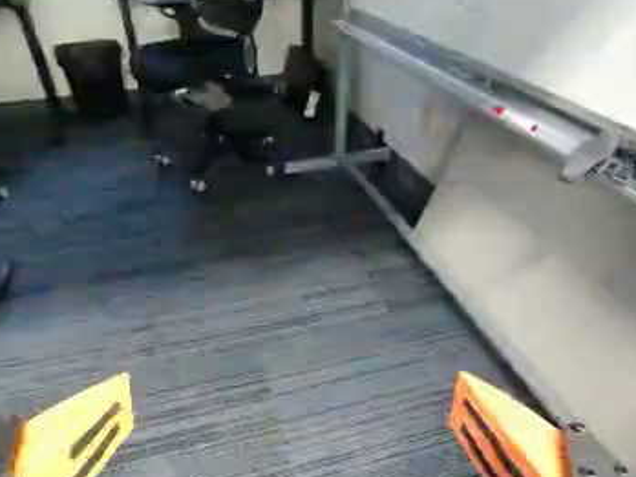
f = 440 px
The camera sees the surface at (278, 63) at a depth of 3.26 metres.
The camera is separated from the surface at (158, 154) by 2.35 metres.
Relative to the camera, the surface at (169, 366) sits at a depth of 1.23 metres.
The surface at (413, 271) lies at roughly 1.63 metres from the camera.
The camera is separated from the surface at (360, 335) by 1.37 metres.
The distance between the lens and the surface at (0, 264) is 1.46 metres.
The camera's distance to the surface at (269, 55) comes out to 3.21 metres.
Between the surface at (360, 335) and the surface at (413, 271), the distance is 0.39 metres.
